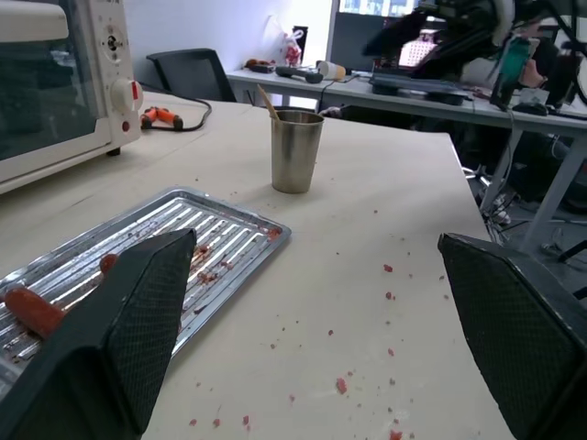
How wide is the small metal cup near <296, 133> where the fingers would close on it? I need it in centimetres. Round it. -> Close to 5 cm.
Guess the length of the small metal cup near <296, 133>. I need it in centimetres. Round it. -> close to 10 cm
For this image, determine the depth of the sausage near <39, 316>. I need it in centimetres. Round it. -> 22 cm from the camera.
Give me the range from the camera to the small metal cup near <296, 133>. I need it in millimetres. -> 400 mm or so.
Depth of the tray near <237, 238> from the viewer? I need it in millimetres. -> Depth: 325 mm.
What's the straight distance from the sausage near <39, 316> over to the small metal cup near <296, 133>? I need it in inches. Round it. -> roughly 11 in
